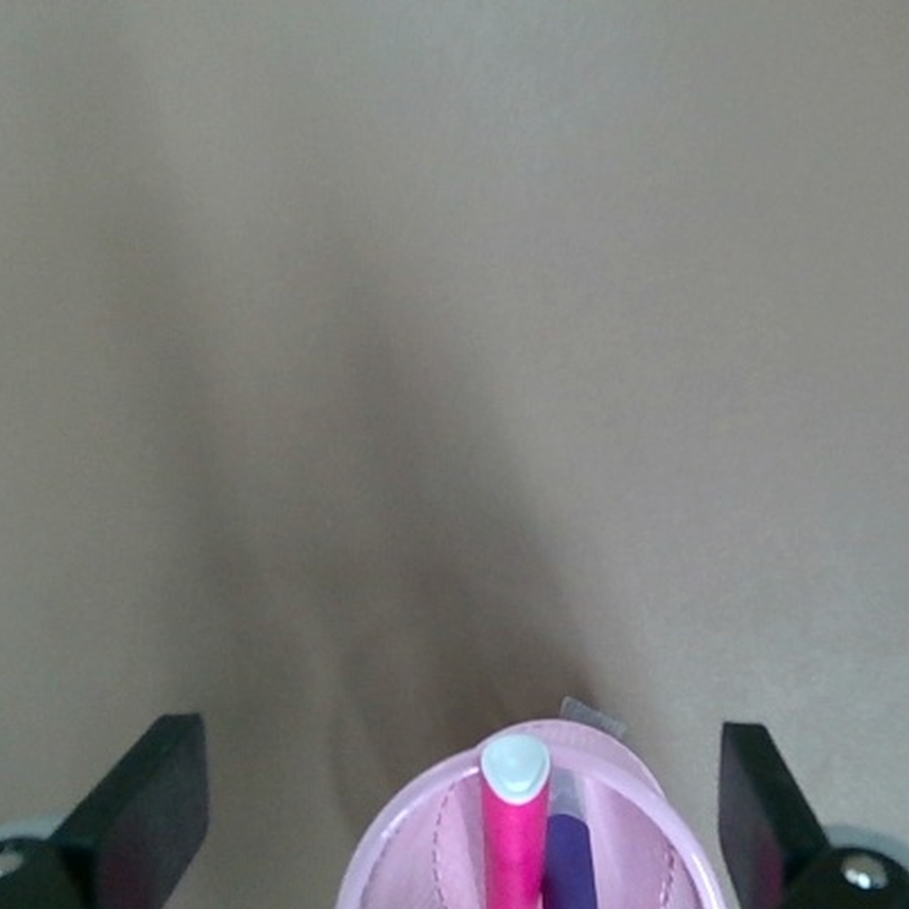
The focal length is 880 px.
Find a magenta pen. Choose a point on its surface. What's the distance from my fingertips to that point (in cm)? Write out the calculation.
Where the fingertips would meet: at (470, 740), depth: about 16.4 cm
Magenta pen: at (514, 862), depth: about 20.1 cm
Ahead = object depth - fingertip depth = 20.1 - 16.4 = 3.7 cm
Right of the fingertips: about 0.8 cm
Down from the fingertips: about 4.2 cm
Straight-line distance = sqrt(ahead^2 + right^2 + down^2) = sqrt(3.7^2 + 0.8^2 + 4.2^2) = 5.7 cm
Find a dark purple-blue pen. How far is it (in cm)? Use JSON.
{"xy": [570, 889], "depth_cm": 21.3}
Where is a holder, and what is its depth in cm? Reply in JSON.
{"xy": [390, 876], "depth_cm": 20.8}
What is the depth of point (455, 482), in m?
0.31
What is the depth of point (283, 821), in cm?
29.1
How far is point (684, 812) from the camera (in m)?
0.28
